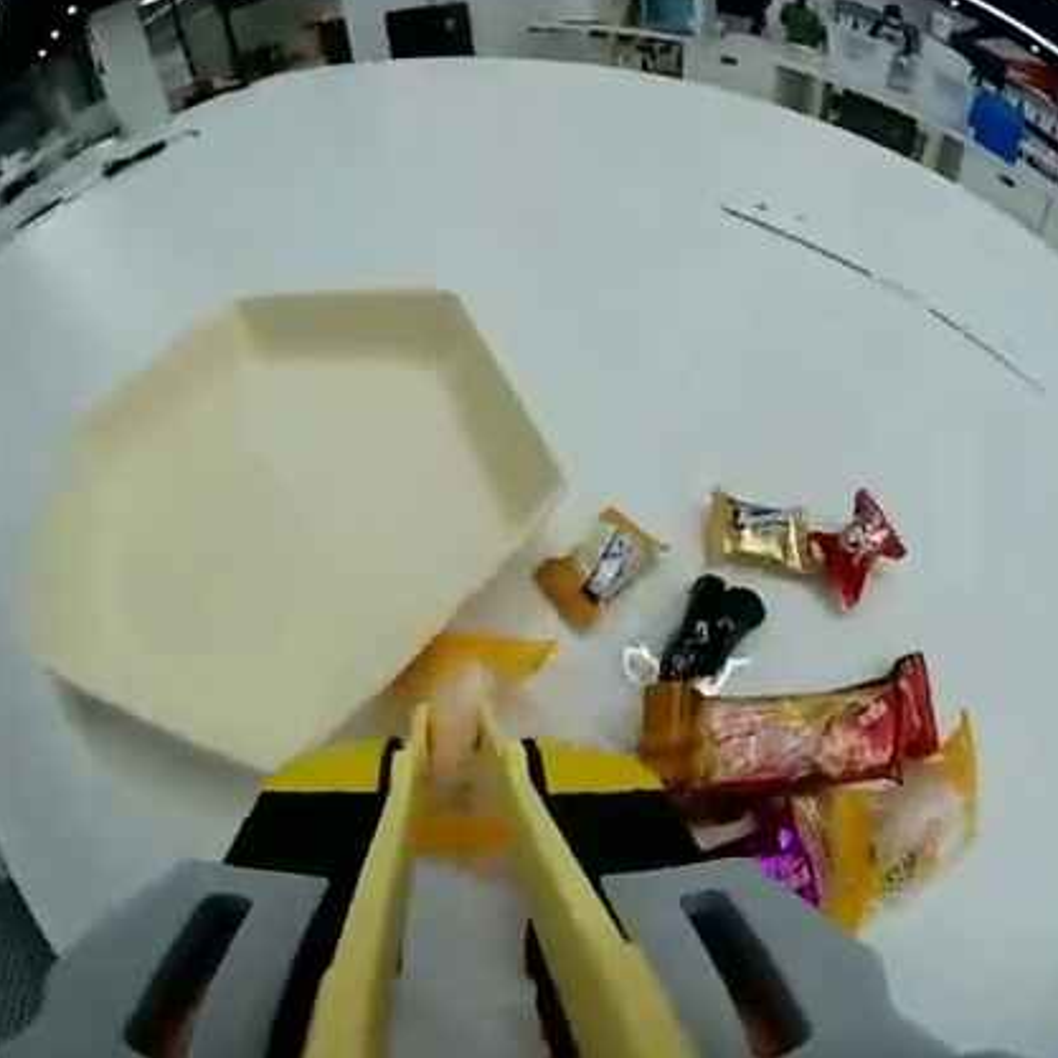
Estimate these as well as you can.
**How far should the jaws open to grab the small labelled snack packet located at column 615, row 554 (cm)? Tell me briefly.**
Just about 2.1 centimetres.

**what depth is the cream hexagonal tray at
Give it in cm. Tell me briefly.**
It's about 20.4 centimetres away.

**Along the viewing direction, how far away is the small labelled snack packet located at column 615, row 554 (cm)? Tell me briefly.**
Looks like 17.1 centimetres.

